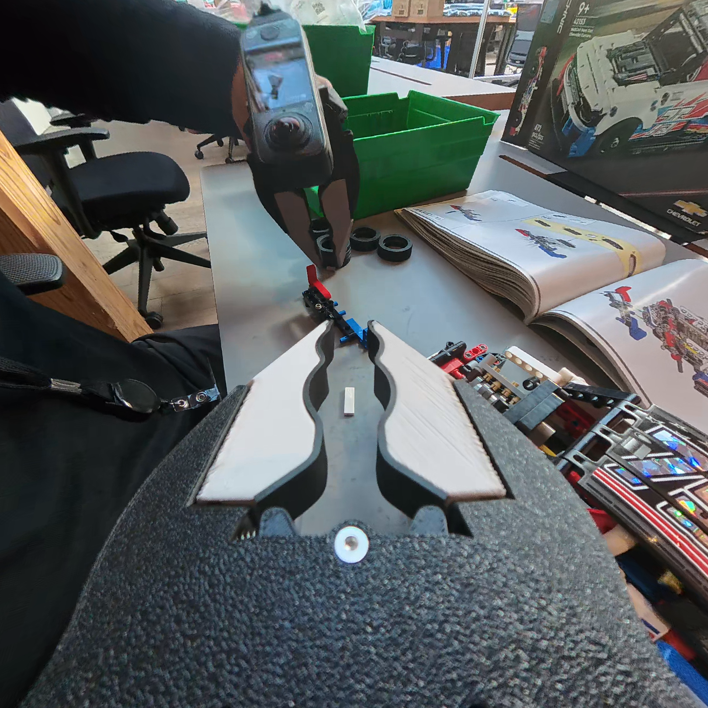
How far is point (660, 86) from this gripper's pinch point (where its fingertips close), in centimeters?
61.5

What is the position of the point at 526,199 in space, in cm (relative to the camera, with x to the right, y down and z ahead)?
(27.8, -25.0, 48.1)

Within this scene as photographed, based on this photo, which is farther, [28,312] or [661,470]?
[28,312]

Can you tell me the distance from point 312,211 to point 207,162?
9.430 feet

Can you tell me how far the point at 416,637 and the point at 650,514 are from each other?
0.14 m

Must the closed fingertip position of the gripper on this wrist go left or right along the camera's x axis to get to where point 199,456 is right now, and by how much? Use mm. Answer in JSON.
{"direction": "left", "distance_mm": 37}

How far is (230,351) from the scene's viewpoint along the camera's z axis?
272 millimetres

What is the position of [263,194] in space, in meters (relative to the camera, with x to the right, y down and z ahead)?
(-0.080, -0.141, 0.264)

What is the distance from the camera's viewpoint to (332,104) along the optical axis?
21.8 centimetres

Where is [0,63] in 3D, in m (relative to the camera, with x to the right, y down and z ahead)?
(-0.300, -0.246, 0.252)

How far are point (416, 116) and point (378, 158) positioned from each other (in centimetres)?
26.1

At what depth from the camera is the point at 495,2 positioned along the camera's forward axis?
2196mm

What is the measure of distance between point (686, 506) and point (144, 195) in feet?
4.52

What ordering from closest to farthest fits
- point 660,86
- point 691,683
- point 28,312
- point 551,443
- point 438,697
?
point 438,697 → point 691,683 → point 551,443 → point 28,312 → point 660,86

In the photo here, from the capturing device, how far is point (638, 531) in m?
0.12

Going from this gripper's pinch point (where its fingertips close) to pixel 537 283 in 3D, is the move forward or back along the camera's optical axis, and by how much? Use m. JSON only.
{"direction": "forward", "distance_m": 0.123}

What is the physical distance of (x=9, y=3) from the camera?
8.96 inches

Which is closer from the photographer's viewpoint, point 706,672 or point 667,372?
point 706,672

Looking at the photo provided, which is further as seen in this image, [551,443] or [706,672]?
[551,443]

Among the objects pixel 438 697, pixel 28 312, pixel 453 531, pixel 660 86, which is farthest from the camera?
pixel 660 86

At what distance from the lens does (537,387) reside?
18.4 centimetres

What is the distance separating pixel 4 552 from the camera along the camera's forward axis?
5.59 inches

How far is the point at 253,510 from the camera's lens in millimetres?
62

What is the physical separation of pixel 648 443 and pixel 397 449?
147 millimetres

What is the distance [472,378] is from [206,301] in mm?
1390

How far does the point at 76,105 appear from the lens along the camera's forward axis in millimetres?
281

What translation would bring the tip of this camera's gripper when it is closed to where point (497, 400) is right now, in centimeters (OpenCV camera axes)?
(9.6, 4.5, 4.5)
